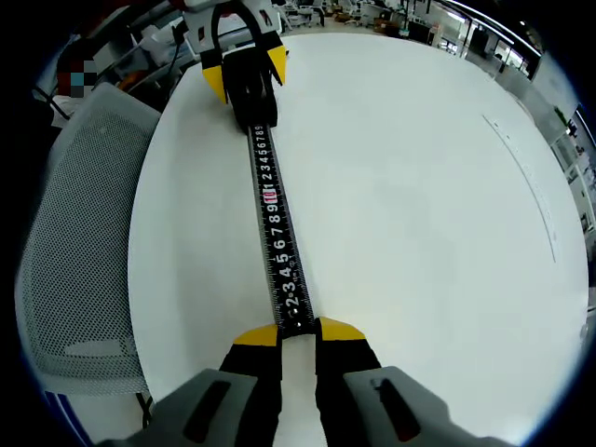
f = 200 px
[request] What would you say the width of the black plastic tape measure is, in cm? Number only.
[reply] 2.3
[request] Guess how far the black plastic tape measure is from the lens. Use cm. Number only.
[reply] 11.7
